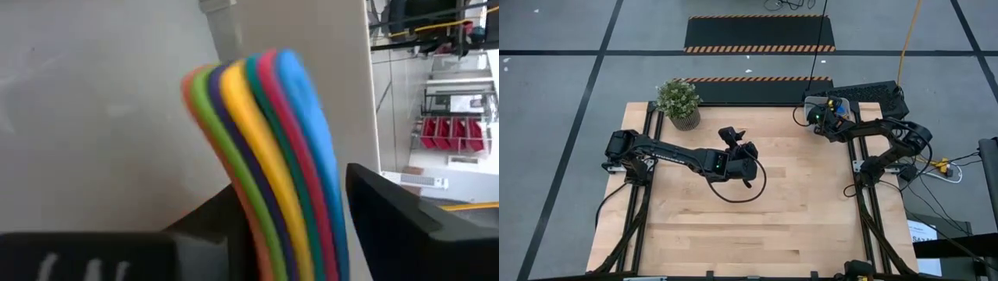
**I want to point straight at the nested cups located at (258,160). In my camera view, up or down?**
up

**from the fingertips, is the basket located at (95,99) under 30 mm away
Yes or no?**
no

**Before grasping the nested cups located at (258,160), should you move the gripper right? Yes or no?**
no

